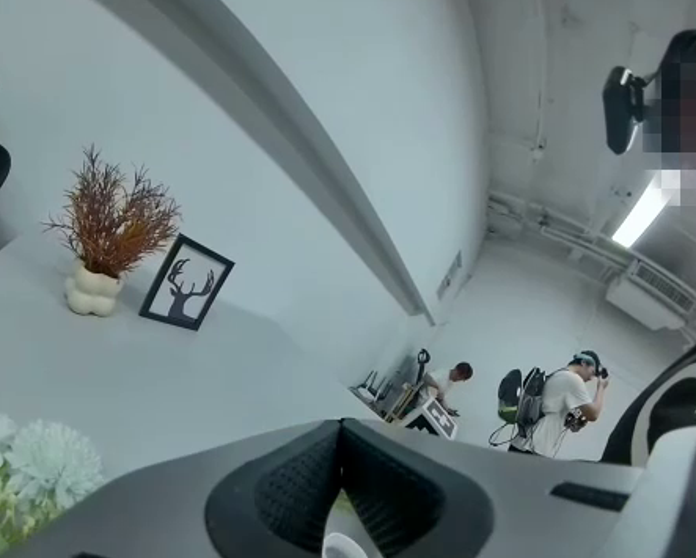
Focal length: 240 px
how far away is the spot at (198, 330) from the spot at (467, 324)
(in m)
3.06 m
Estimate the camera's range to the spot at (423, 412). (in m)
0.27 m
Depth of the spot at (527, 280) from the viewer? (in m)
2.72 m
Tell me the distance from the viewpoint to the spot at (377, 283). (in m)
1.75 m
